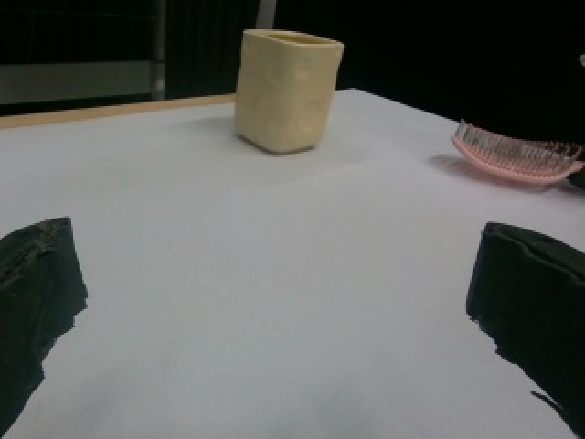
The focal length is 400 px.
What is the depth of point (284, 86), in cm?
37.4
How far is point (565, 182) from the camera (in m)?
0.454
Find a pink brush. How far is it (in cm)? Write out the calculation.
Position in the image: (531, 161)
Endpoints: (512, 180), (520, 140)
Size in the image = sqrt((520 - 512)**2 + (180 - 140)**2) = 41 px
Actual size ~ 4.4 cm
Depth = focal length * actual size / size in the image = 400 * 4.4 / 41 = 42.9 cm
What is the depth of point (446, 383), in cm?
19.1
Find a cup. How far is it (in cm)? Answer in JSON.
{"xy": [291, 59], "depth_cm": 36.0}
